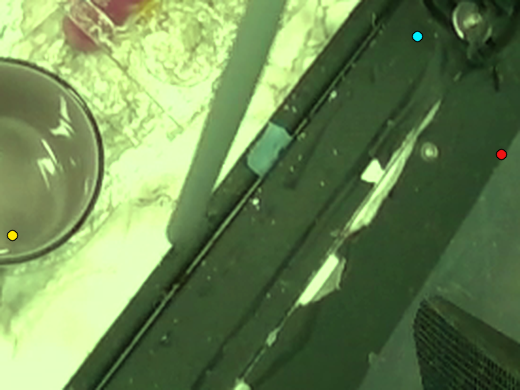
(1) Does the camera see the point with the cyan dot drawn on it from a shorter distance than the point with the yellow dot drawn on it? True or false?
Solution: false
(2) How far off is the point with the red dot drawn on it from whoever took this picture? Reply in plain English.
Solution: Estimated at 51.3 centimeters.
